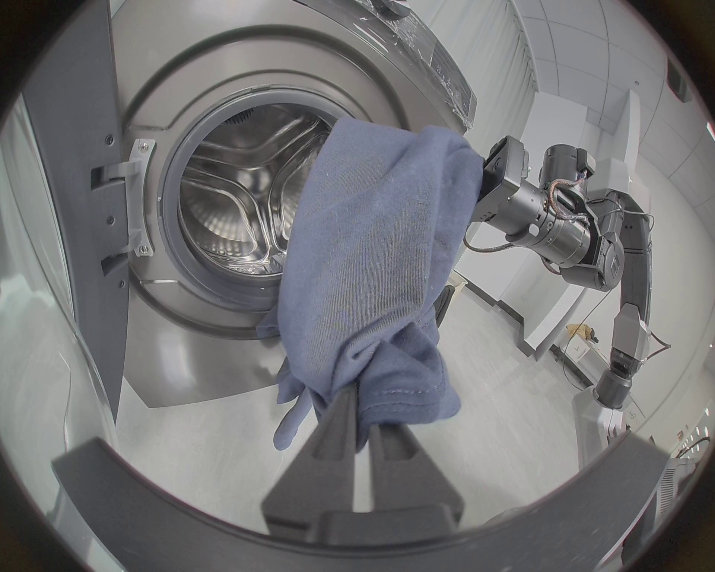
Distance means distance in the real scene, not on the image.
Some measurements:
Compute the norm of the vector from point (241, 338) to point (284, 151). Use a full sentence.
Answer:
The real-world distance between point (241, 338) and point (284, 151) is approximately 445 mm.
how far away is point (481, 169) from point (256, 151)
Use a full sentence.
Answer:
In the real scene, point (256, 151) and point (481, 169) are separated by 475 mm, point to point.
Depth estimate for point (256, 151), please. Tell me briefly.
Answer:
The distance between the lens and point (256, 151) is 370 mm.
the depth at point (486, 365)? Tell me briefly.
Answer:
Point (486, 365) appears at a camera distance of 978 mm.
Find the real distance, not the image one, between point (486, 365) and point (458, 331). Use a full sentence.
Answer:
A straight line from point (486, 365) to point (458, 331) would be 298 mm long.
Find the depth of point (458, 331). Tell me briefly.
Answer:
The photo places point (458, 331) at a depth of 1207 mm.
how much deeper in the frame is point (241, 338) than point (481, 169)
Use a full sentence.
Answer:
Seen from the camera, point (241, 338) lies further off than point (481, 169) by about 181 mm.
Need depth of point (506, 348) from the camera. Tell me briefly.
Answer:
The z-distance from the camera to point (506, 348) is 1293 mm.
